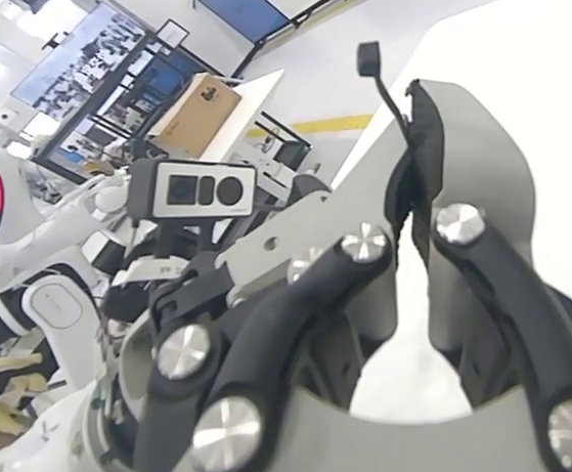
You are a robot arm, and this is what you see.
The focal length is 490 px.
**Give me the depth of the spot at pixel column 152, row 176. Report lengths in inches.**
11.8 inches

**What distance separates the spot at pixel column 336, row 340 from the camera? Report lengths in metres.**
0.091 metres

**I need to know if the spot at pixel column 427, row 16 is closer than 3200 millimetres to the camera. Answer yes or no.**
Yes

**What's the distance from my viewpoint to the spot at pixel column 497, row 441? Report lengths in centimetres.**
6.4 centimetres

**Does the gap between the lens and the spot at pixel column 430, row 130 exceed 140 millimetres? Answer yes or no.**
No

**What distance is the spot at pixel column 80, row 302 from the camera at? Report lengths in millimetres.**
1845 millimetres

